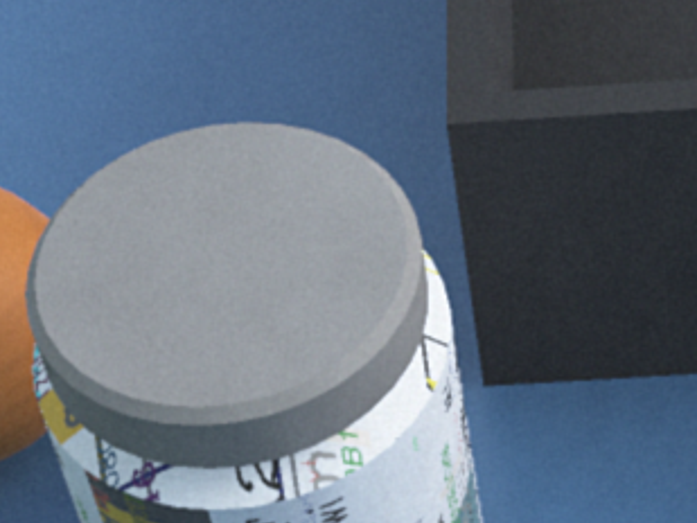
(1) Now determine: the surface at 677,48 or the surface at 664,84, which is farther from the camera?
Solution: the surface at 677,48
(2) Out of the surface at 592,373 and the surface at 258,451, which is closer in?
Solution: the surface at 258,451
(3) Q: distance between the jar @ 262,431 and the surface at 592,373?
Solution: 5 in
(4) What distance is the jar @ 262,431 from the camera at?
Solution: 16 in
